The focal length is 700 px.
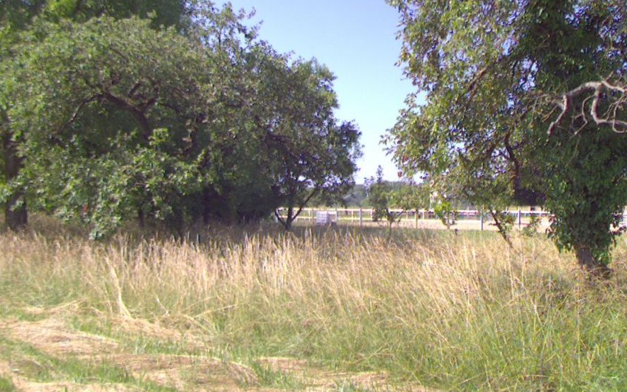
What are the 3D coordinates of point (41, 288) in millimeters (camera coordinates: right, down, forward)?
(-4659, 1533, 12229)

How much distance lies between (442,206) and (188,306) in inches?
458

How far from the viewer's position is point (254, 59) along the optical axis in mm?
15171

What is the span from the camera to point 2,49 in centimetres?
1785

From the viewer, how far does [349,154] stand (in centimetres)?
2358

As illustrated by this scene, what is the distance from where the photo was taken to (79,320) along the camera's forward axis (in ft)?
33.6

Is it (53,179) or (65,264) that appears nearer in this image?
(65,264)

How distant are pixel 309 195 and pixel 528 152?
13451mm

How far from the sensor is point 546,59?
920cm

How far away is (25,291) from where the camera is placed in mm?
12379

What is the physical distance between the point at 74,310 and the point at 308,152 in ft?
31.2

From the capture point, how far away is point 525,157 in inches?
504

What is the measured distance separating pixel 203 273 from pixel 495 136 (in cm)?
523

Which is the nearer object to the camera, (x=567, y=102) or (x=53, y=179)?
(x=567, y=102)

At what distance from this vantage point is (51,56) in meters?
14.1

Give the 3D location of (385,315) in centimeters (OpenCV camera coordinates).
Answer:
(78, 123, 751)

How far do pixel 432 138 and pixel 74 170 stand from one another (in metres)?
8.71

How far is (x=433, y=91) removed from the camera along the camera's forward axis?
32.5 feet

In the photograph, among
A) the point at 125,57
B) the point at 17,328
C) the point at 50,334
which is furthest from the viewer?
the point at 125,57

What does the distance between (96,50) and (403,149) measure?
22.6 ft

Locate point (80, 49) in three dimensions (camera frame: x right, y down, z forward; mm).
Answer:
(-4650, -2816, 14308)

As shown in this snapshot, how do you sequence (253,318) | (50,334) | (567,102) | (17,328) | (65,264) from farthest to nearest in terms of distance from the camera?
1. (65,264)
2. (17,328)
3. (50,334)
4. (253,318)
5. (567,102)

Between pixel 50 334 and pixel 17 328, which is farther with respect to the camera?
pixel 17 328
